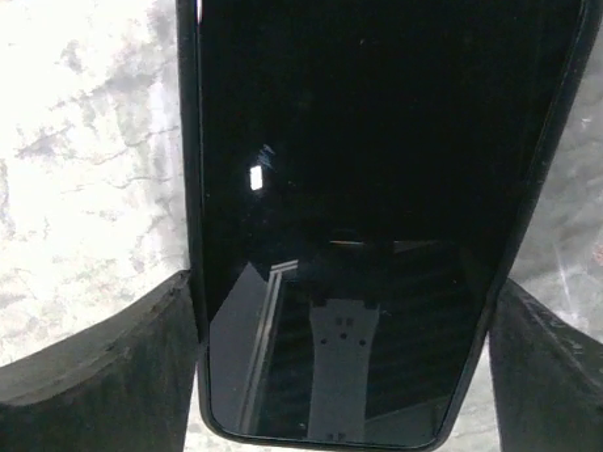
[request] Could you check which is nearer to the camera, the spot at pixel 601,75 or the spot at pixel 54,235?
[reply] spot at pixel 601,75
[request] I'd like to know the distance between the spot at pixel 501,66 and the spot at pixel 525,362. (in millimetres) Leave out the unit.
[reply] 58
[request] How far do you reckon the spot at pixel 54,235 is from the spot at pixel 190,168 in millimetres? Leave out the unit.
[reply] 49
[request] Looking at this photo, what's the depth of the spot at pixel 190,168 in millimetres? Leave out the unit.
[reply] 127
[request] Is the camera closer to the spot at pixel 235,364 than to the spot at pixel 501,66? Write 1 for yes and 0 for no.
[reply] 0
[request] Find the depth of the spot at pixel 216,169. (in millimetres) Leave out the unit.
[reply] 124
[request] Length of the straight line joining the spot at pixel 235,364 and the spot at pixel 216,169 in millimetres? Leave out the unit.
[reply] 56
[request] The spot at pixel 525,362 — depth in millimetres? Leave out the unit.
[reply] 108
